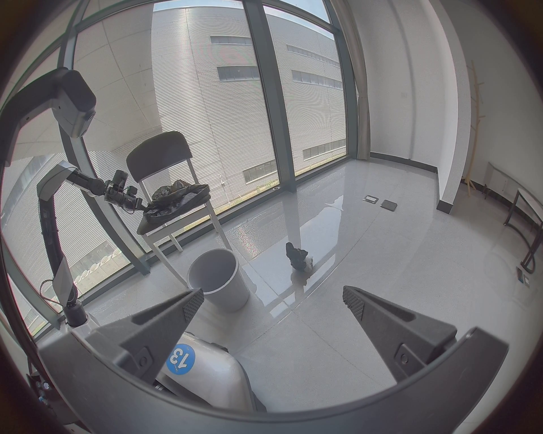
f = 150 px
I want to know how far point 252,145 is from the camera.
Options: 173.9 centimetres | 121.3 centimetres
121.3 centimetres
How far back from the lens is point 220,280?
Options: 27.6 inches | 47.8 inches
27.6 inches
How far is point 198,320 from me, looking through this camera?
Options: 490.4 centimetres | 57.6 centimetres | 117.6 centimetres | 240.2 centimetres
57.6 centimetres
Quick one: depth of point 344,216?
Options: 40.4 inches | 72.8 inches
40.4 inches
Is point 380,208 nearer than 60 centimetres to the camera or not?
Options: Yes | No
No
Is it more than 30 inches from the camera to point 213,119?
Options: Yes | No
Yes
